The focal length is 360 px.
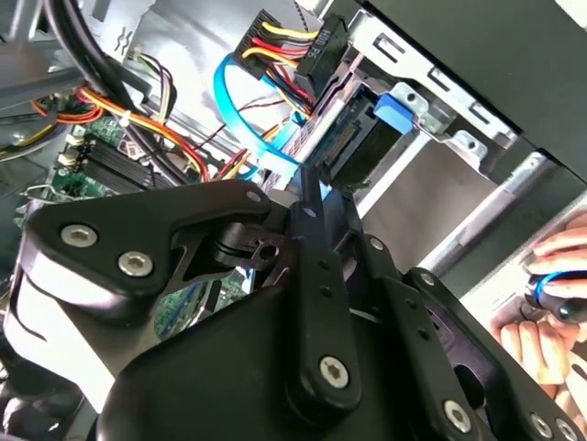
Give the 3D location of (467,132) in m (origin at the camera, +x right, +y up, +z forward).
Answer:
(0.075, 0.037, 0.155)

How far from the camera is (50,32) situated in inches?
8.10

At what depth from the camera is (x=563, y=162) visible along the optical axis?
14.5 cm

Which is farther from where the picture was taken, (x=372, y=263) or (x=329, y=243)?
(x=329, y=243)

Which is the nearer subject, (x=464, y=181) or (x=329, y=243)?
(x=329, y=243)

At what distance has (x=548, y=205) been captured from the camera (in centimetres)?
15.3

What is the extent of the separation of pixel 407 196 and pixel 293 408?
0.760ft

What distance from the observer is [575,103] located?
13.4cm

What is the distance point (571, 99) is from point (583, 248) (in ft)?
0.866

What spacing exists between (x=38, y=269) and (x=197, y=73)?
26.4cm

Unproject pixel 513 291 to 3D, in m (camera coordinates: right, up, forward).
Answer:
(0.240, -0.080, 0.392)

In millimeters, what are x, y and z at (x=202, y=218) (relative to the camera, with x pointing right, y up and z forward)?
(-23, 0, 91)

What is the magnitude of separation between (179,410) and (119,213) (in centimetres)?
4.4

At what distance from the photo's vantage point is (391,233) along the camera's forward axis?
0.268 metres

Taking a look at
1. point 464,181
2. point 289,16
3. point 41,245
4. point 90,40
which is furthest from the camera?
point 289,16

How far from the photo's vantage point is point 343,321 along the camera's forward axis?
0.077 metres

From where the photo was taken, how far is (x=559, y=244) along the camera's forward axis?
341mm

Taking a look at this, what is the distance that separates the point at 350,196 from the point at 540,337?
1.164 feet

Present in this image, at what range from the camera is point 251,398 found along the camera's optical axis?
0.199ft

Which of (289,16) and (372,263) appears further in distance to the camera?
(289,16)

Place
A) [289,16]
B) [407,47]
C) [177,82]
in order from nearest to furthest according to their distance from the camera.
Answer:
[407,47]
[289,16]
[177,82]

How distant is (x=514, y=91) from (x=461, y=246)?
0.070m

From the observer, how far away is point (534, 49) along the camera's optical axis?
126mm
